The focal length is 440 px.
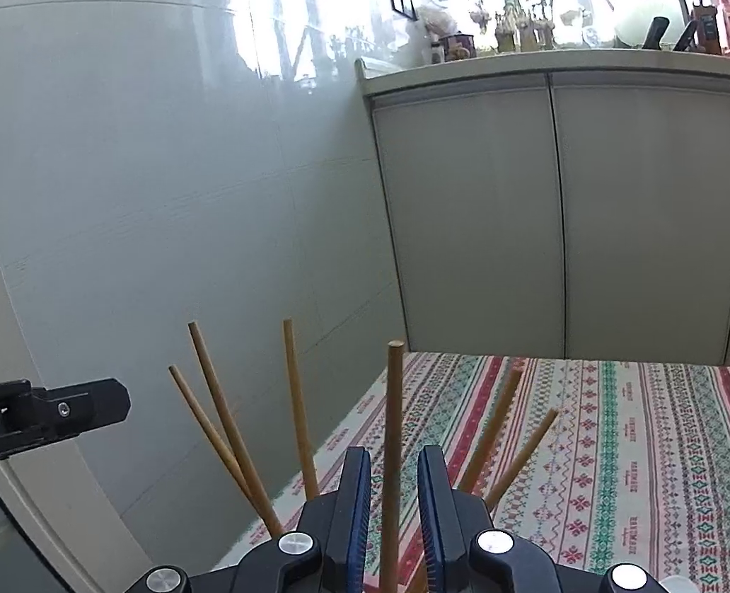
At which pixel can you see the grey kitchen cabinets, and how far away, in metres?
(641,219), 0.761 metres

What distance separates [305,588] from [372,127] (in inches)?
39.64

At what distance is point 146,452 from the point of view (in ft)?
1.52

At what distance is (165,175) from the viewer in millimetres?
503

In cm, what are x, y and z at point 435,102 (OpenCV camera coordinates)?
(14.6, -42.7, 88.1)

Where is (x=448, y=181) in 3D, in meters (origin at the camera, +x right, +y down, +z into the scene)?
(0.181, -0.258, 0.936)

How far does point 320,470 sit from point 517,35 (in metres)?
1.44

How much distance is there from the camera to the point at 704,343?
2.514ft

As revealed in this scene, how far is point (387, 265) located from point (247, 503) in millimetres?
628

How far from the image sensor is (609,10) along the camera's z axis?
1.08 metres

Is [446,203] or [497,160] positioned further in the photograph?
[446,203]

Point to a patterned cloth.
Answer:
(663, 467)

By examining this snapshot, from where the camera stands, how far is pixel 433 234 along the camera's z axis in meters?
1.00

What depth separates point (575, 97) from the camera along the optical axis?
2.431 ft

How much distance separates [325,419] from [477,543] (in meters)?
0.77

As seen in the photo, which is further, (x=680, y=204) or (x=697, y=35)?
(x=697, y=35)

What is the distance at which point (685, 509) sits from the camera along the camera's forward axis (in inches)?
10.34

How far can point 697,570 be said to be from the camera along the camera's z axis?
0.680 feet

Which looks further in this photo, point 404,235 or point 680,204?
point 404,235
